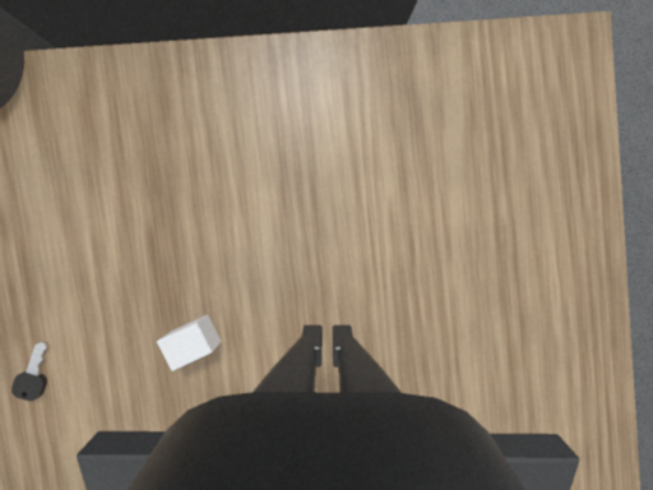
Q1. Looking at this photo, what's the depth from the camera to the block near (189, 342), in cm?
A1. The block near (189, 342) sits about 17 centimetres away.

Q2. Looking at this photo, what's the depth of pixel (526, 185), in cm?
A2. Pixel (526, 185) sits about 20 centimetres away.

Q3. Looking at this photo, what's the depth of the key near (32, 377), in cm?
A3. The key near (32, 377) sits about 18 centimetres away.

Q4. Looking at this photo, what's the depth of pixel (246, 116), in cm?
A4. Pixel (246, 116) sits about 19 centimetres away.

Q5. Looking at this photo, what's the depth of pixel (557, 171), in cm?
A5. Pixel (557, 171) sits about 21 centimetres away.

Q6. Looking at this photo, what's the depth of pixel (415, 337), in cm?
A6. Pixel (415, 337) sits about 20 centimetres away.

